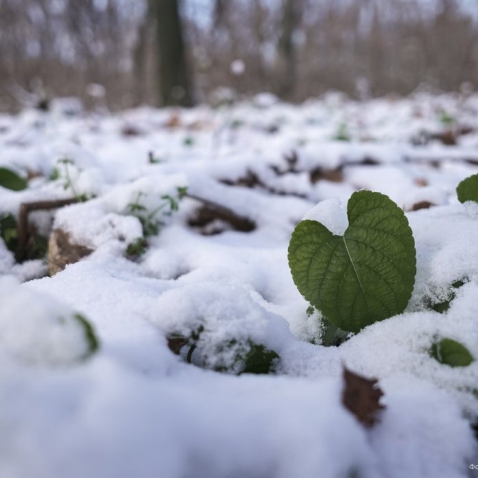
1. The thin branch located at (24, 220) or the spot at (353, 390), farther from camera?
The thin branch located at (24, 220) sits farther back.
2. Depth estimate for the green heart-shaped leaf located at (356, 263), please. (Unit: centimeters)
About 24.9 cm from the camera.
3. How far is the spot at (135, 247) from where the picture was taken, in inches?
I'd estimate 13.4 in.
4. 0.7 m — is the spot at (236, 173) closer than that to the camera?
Yes.
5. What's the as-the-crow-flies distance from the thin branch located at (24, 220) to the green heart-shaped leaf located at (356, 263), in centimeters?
It comes to 22.1 cm.
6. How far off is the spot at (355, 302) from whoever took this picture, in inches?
9.7 in, roughly.
